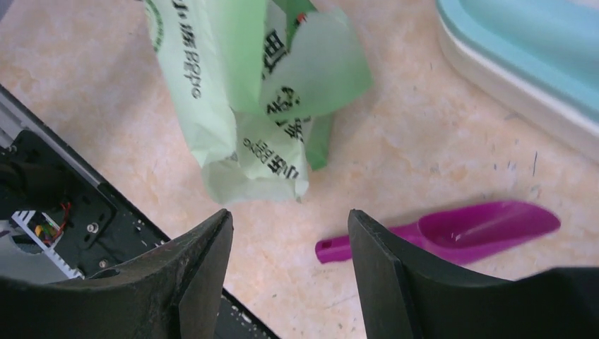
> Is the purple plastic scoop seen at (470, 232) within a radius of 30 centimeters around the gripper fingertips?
yes
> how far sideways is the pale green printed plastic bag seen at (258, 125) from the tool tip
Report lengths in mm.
Probably 26 millimeters left.
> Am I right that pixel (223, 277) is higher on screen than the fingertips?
No.
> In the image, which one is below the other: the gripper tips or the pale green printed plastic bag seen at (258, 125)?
In the image, the gripper tips are below the pale green printed plastic bag seen at (258, 125).
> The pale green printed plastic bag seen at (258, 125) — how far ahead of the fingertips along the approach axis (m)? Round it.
I'd say 0.09 meters.
